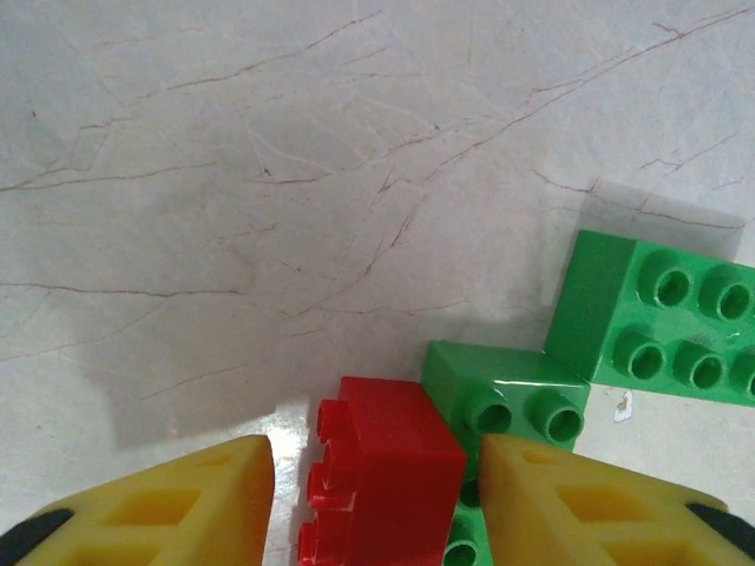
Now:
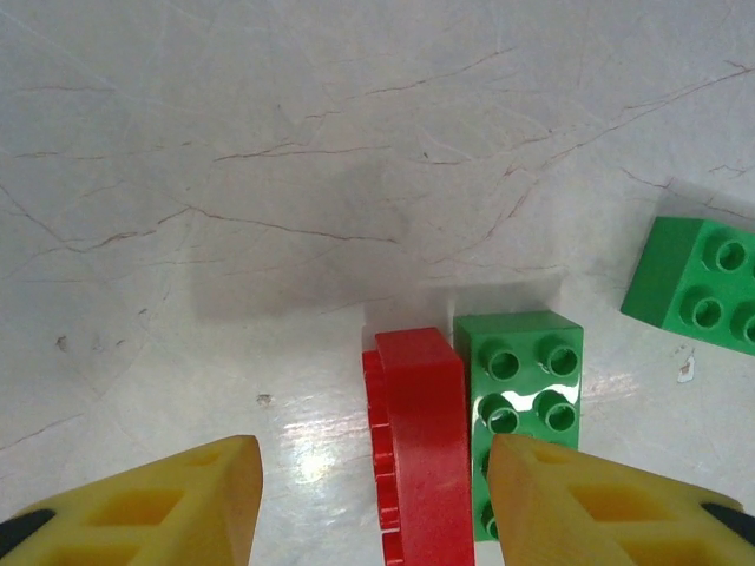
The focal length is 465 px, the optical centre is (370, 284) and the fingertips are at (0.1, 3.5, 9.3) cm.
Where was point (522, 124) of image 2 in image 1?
[398, 120]
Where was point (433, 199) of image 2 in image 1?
[285, 232]
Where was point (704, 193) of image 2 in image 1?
[636, 196]
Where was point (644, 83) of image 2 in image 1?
[555, 56]
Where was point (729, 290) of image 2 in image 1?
[671, 328]
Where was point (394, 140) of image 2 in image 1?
[220, 155]
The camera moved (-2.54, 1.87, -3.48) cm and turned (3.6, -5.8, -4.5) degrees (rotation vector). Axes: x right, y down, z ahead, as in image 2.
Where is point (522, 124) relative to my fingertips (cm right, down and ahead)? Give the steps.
In image 1: (398, 120)
Lens distortion: small
Without the rotation = (398, 120) rotated by (-3.6, 5.8, 4.5) degrees = (456, 155)
Disparity in x = 456 − 522 = -66 px
Pixels from centre = 456 − 370 = 86 px
Depth = (focal length × move right − pixels from centre × move ahead) / disparity = (465 × (-2.54) − 86 × (-3.48)) / (-66) = (-1181.1 − (-299.28)) / (-66) = -881.82 / (-66) = 13.4 cm
Right of the camera = (x − centre x) × depth / focal length = (522 − 370) × 13.4 / 465 = 4.4 cm
Down from the camera = (y − centre y) × depth / focal length = (124 − 284) × 13.4 / 465 = -4.6 cm
Offset = (right, down, depth) − fingertips = (4.4, -4.6, 13.4) − (0.1, 3.5, 9.3) = (4.3, -8.1, 4.1) cm
Would the fingertips close on that exact spot? no
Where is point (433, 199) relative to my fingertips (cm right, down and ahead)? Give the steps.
In image 1: (285, 232)
Lens distortion: small
Without the rotation = (285, 232) rotated by (-3.6, 5.8, 4.5) degrees = (336, 257)
Disparity in x = 336 − 433 = -97 px
Pixels from centre = 336 − 370 = -34 px
Depth = (focal length × move right − pixels from centre × move ahead) / disparity = (465 × (-2.54) − (-34) × (-3.48)) / (-97) = (-1181.1 − 118.32) / (-97) = -1299.42 / (-97) = 13.4 cm
Right of the camera = (x − centre x) × depth / focal length = (433 − 370) × 13.4 / 465 = 1.8 cm
Down from the camera = (y − centre y) × depth / focal length = (199 − 284) × 13.4 / 465 = -2.4 cm
Offset = (right, down, depth) − fingertips = (1.8, -2.4, 13.4) − (0.1, 3.5, 9.3) = (1.7, -5.9, 4.1) cm
Would the fingertips close on that exact spot? no
